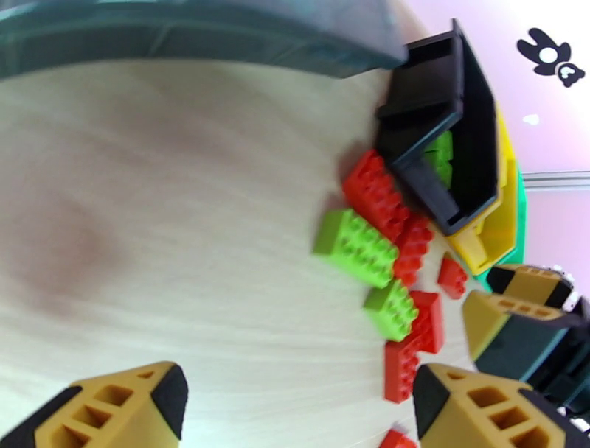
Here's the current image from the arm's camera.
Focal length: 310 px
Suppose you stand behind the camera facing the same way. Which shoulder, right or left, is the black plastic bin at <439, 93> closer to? Right
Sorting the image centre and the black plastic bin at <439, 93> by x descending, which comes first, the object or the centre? The object
